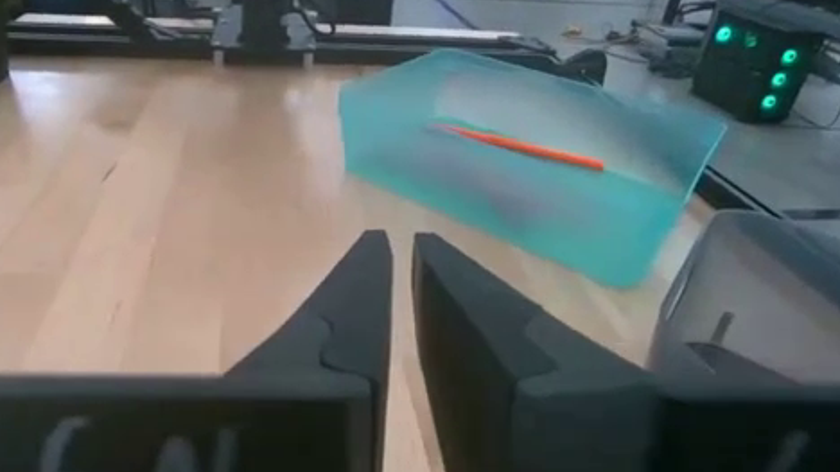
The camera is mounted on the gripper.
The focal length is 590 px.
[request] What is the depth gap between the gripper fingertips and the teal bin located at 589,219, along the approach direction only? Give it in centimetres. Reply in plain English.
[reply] Only counting the approach direction, the teal bin located at 589,219 is forward of the fingertip plane by 23.4 centimetres.
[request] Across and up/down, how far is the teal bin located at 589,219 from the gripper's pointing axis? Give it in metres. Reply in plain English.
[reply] In gripper coordinates, pointing the fingers straight at the teal bin located at 589,219 calls for a shift of 0.141 metres right and 0.097 metres down.
